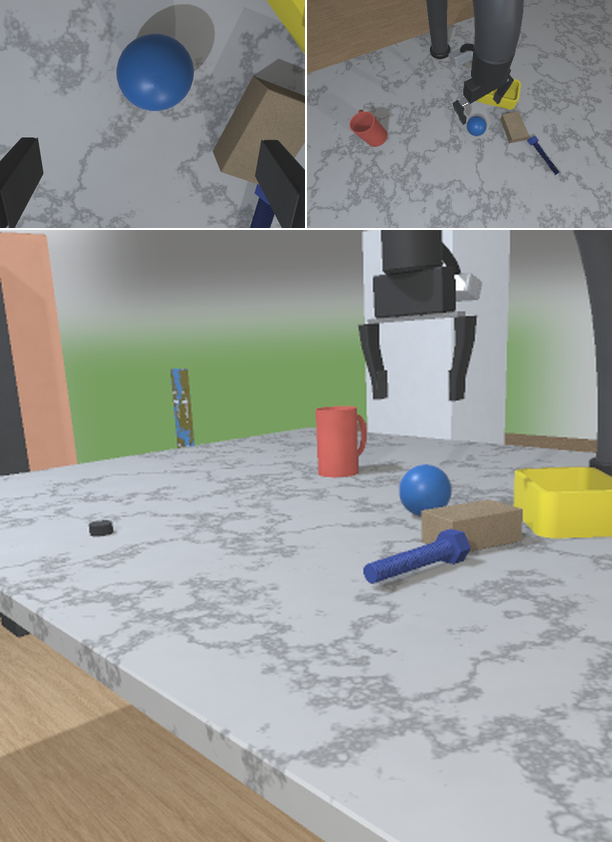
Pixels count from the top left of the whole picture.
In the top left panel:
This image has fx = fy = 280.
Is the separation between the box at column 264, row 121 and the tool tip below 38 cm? Yes
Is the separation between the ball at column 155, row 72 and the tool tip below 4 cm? No
